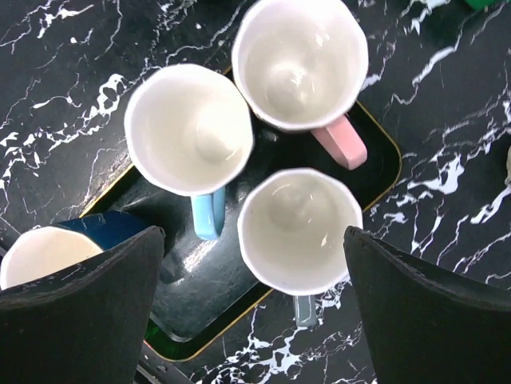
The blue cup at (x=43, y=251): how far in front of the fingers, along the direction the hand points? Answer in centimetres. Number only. 3.1
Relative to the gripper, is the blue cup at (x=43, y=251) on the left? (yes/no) yes
